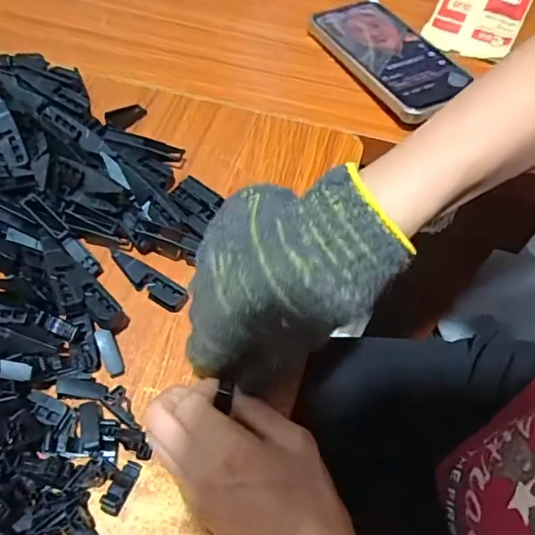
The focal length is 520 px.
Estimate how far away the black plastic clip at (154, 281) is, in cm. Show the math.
Opposite edges: (111, 256), (185, 303)
True span ≈ 6.0 cm
Span in pixels = √((185 − 111)² + (303 − 256)²) = 88 px
Distance from the camera = focal length × true span / span in pixels = 520 × 6.0 / 88 = 35.5 cm
